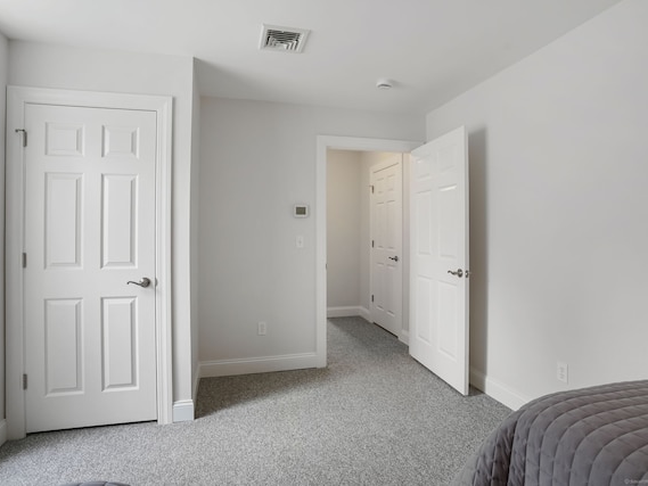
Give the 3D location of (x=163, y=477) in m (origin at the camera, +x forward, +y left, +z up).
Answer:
(1.85, 0.79, -1.15)

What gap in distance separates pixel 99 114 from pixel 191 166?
1.96 ft

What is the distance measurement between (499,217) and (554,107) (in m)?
0.79

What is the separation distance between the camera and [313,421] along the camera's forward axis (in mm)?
2419

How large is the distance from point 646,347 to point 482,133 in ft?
5.72

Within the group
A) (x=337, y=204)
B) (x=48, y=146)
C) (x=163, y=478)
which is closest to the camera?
(x=163, y=478)

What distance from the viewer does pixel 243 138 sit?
3.22 metres

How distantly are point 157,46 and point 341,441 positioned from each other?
8.43 ft

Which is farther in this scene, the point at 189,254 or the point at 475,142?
the point at 475,142

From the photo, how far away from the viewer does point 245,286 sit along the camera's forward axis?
128 inches

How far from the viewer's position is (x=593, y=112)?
6.76 ft

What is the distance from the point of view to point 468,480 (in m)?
1.13

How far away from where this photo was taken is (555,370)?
7.54 feet

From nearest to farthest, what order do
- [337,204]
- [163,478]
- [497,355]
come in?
[163,478] < [497,355] < [337,204]

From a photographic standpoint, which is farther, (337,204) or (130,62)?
(337,204)

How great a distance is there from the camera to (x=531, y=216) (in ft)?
8.13

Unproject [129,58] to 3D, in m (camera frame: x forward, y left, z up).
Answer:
(2.34, 1.20, 1.14)

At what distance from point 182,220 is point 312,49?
52.5 inches

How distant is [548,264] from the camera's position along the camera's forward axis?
2347mm

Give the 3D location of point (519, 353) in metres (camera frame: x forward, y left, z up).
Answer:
(2.57, -1.31, -0.74)

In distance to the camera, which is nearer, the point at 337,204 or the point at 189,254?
the point at 189,254

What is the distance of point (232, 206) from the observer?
3.21 metres

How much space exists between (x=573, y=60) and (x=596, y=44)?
137 mm
